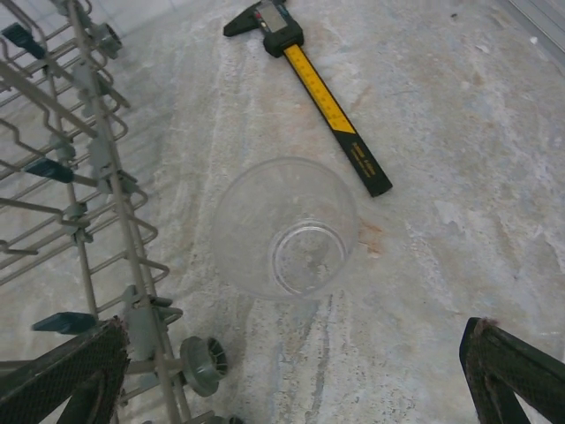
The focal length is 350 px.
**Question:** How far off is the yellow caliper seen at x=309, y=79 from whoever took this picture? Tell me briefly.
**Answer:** The yellow caliper seen at x=309, y=79 is at a depth of 28.6 cm.

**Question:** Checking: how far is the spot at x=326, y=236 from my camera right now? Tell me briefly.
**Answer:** The distance from the camera to the spot at x=326, y=236 is 24.2 cm.

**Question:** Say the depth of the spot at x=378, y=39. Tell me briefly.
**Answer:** The camera sees the spot at x=378, y=39 at a depth of 29.4 cm.

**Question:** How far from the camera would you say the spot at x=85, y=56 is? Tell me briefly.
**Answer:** The spot at x=85, y=56 lies at roughly 24.9 cm from the camera.

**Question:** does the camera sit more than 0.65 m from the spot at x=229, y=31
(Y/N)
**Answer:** N

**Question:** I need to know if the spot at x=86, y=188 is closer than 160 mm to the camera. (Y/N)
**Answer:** N

